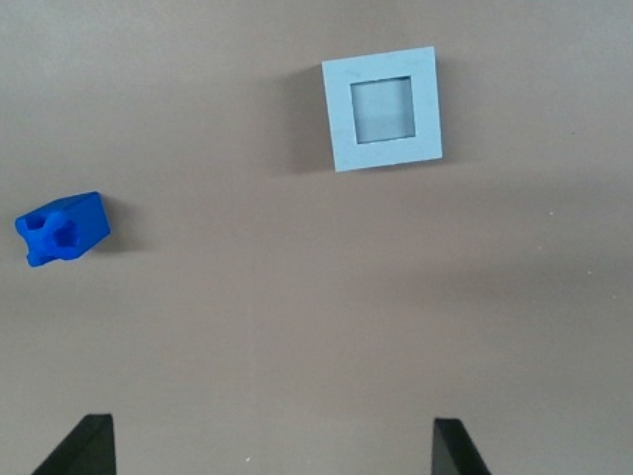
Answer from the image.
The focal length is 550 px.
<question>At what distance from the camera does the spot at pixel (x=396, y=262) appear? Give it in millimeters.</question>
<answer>Around 565 mm.</answer>
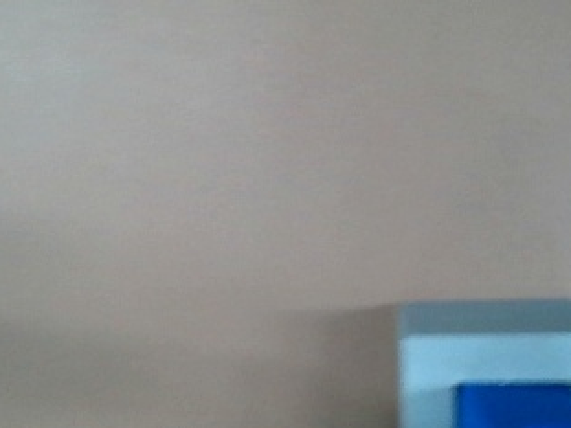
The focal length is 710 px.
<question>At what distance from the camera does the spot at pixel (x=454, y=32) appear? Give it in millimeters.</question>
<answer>Around 364 mm.</answer>
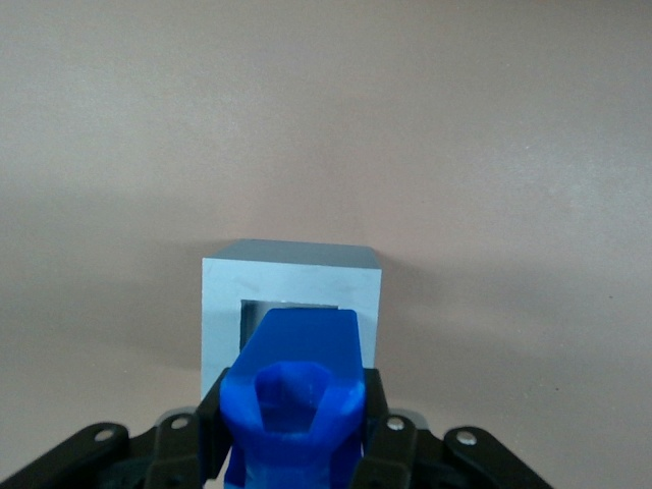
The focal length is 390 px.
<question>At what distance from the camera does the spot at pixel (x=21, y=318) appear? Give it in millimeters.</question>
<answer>Around 285 mm.</answer>
